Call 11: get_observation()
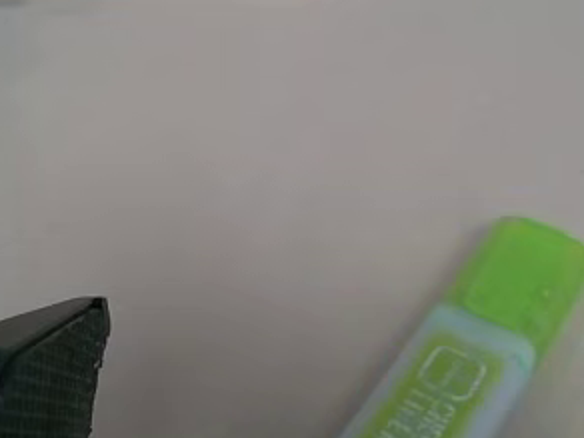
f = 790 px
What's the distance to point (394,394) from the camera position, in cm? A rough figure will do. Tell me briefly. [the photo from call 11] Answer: Maybe 16 centimeters.
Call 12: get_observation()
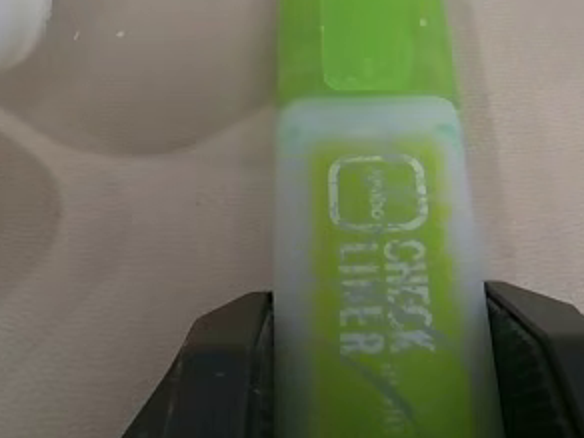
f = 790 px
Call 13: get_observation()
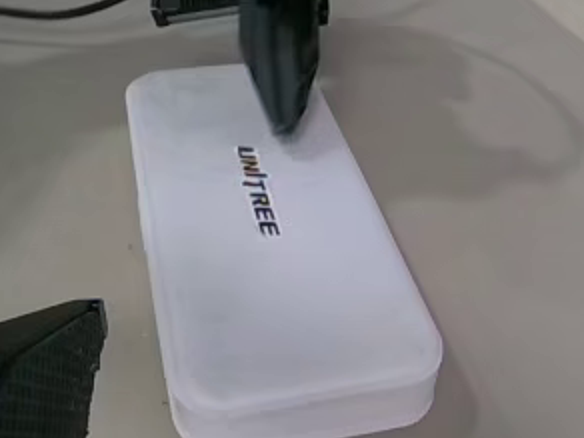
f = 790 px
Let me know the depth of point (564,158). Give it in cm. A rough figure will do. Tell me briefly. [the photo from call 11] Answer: 23 centimeters from the camera.
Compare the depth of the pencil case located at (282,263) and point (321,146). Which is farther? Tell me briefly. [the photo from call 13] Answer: point (321,146)
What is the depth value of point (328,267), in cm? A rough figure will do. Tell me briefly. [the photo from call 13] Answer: Maybe 28 centimeters.
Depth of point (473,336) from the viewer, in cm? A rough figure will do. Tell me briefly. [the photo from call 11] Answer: 17 centimeters, roughly.
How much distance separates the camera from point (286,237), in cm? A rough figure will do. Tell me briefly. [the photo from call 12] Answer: Estimated at 9 centimeters.
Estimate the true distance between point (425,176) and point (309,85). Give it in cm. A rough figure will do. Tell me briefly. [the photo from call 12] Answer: About 2 centimeters, straight-line.
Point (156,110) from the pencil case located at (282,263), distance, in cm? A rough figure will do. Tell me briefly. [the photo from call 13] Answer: About 11 centimeters.
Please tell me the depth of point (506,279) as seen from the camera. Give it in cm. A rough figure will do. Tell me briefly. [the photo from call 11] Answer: Depth: 18 centimeters.
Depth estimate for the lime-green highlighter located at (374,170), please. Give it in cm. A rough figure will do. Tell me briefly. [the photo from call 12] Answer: Roughly 9 centimeters.
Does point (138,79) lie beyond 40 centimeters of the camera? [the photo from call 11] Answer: no
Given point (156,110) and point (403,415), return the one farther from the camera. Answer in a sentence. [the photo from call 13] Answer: It would be point (156,110).
